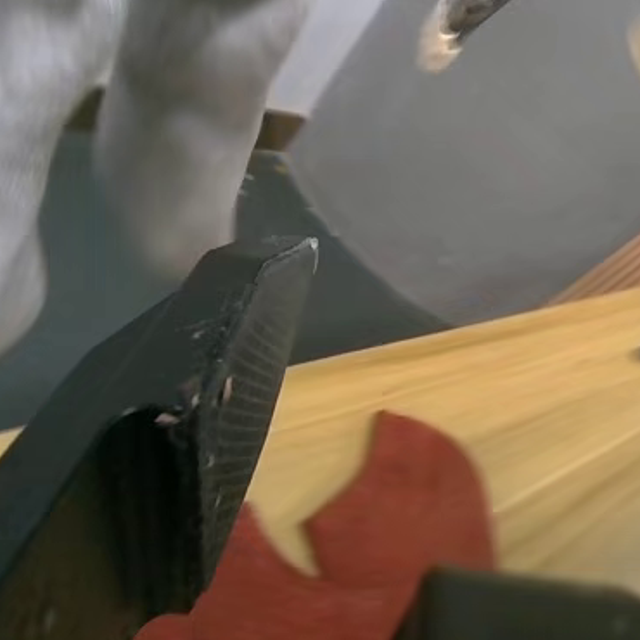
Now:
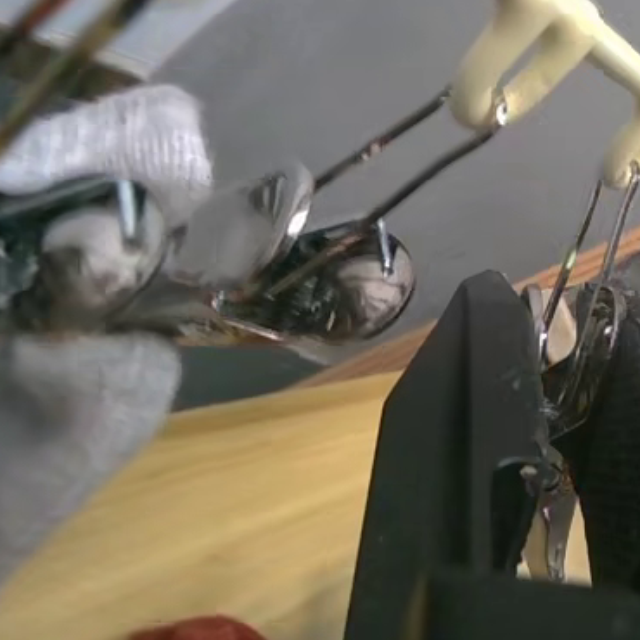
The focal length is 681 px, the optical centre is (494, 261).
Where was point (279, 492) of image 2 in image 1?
[513, 377]
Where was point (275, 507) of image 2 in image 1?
[513, 390]
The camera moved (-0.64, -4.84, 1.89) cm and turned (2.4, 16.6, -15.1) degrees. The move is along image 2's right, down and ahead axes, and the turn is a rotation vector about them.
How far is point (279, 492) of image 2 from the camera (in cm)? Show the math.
In image 1: (513, 377)
Lens distortion: small
With the camera's turn undone = (513, 377) rotated by (-2.4, -16.6, 15.1) degrees = (276, 386)
Disparity in y = 386 − 492 = -106 px
Pixels from centre = 386 − 261 = 125 px
Depth = (focal length × move down − pixels from centre × move ahead) / disparity = (681 × (-4.84) − 125 × 1.89) / (-106) = (-3296.04 − 236.25) / (-106) = -3532.29 / (-106) = 33.3 cm
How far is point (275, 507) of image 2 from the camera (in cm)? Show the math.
In image 1: (513, 390)
Lens distortion: small
With the camera's turn undone = (513, 390) rotated by (-2.4, -16.6, 15.1) degrees = (272, 399)
Disparity in y = 399 − 507 = -108 px
Pixels from centre = 399 − 261 = 138 px
Depth = (focal length × move down − pixels from centre × move ahead) / disparity = (681 × (-4.84) − 138 × 1.89) / (-108) = (-3296.04 − 260.82) / (-108) = -3556.86 / (-108) = 32.9 cm
